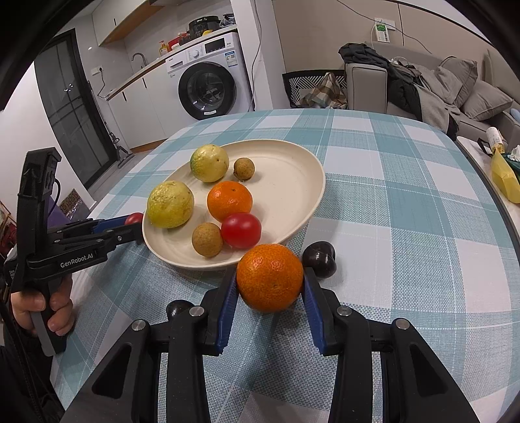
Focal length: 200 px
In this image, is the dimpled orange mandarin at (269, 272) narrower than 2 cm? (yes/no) no
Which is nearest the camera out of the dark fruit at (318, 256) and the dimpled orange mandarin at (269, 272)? The dimpled orange mandarin is in front.
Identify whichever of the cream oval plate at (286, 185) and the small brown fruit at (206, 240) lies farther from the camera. The cream oval plate is deeper.
